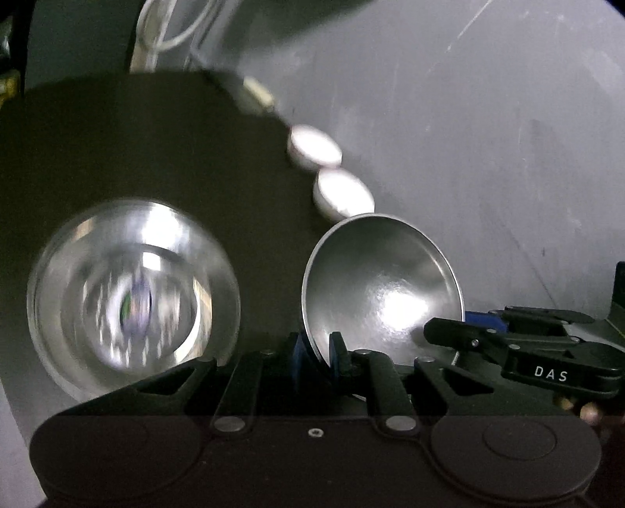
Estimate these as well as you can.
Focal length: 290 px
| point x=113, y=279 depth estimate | 0.18 m |
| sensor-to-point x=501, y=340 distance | 0.14 m |
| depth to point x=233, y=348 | 0.20 m |
